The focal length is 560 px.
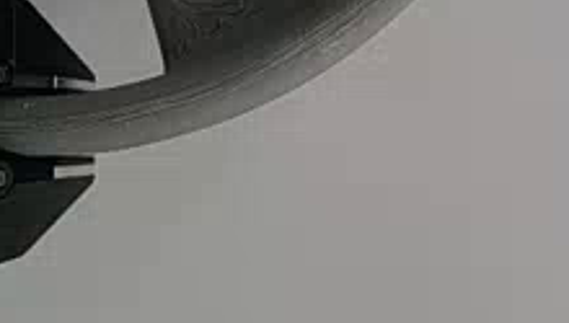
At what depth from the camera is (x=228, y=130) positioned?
0.295 m

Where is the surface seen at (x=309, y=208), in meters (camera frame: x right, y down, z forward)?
(0.014, 0.025, 0.300)

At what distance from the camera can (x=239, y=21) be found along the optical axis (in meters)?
0.149

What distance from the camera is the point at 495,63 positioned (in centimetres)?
29.3

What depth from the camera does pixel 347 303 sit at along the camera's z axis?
1.006ft

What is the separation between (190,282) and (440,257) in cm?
13.6

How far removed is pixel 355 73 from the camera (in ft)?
0.960

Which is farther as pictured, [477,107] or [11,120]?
[477,107]

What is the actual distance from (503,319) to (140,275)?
199mm

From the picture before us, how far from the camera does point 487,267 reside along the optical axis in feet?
1.005

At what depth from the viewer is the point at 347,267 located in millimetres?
304

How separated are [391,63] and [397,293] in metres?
0.125

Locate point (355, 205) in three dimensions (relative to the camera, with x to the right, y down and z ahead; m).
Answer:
(0.039, 0.023, 0.301)

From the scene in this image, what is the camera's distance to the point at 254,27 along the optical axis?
0.149 metres

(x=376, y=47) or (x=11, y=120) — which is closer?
(x=11, y=120)

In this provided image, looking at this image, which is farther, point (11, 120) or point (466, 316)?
point (466, 316)

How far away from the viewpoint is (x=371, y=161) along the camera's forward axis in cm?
29.8

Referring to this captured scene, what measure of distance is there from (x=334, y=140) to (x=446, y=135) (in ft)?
0.199

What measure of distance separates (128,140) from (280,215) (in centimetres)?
17.5

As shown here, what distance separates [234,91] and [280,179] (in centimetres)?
17.3

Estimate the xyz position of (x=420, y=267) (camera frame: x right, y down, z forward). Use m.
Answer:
(0.075, 0.058, 0.305)
